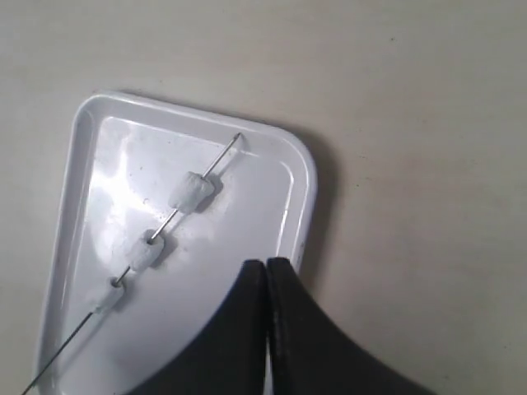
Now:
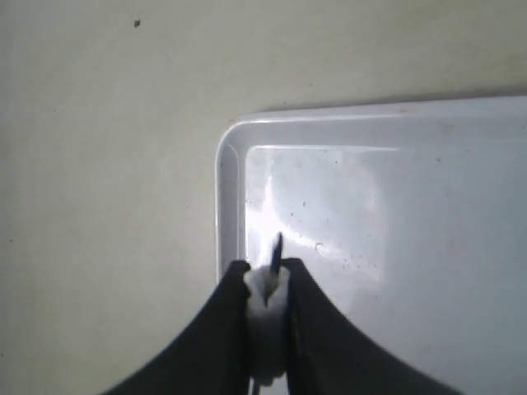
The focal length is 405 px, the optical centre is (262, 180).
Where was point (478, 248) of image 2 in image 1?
[241, 212]
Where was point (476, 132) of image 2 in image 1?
[251, 141]
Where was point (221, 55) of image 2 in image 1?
[93, 34]
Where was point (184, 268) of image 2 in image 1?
[28, 207]
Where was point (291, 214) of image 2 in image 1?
[130, 174]
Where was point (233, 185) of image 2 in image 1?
[86, 144]
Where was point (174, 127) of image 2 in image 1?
[39, 82]
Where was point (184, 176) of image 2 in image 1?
[41, 127]
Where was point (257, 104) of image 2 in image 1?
[117, 84]
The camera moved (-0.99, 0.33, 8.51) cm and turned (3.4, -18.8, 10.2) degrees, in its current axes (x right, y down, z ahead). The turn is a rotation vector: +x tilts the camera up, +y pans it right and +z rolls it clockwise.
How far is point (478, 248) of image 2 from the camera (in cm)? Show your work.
In image 1: (241, 212)
Lens distortion: small
Without the rotation = (241, 212) rotated by (-3.4, 18.8, -10.2) degrees = (385, 229)
Disparity in x = 385 - 478 = -93 px
Pixels from centre = 385 - 262 = 123 px
Depth = (focal length * move right - pixels from centre * move ahead) / disparity = (405 * (-0.99) - 123 * 8.51) / (-93) = (-400.95 - 1046.73) / (-93) = -1447.68 / (-93) = 15.6 cm
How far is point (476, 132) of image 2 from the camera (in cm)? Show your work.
In image 1: (251, 141)
Lens distortion: small
Without the rotation = (251, 141) rotated by (-3.4, 18.8, -10.2) degrees = (382, 155)
Disparity in x = 382 - 476 = -94 px
Pixels from centre = 382 - 262 = 120 px
Depth = (focal length * move right - pixels from centre * move ahead) / disparity = (405 * (-0.99) - 120 * 8.51) / (-94) = (-400.95 - 1021.2) / (-94) = -1422.15 / (-94) = 15.1 cm
